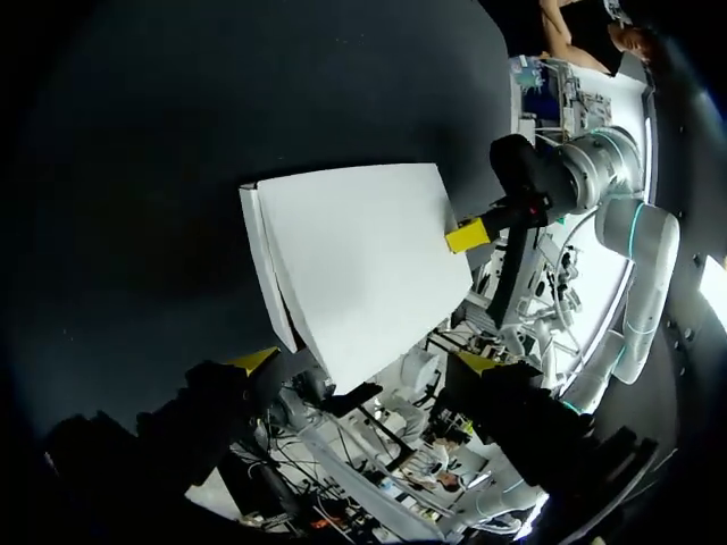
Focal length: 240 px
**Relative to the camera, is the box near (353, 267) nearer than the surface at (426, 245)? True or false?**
True

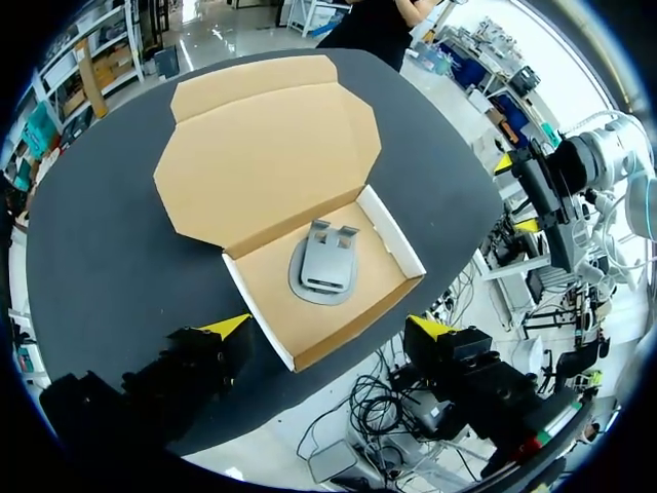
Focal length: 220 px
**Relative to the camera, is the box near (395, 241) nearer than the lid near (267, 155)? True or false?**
False

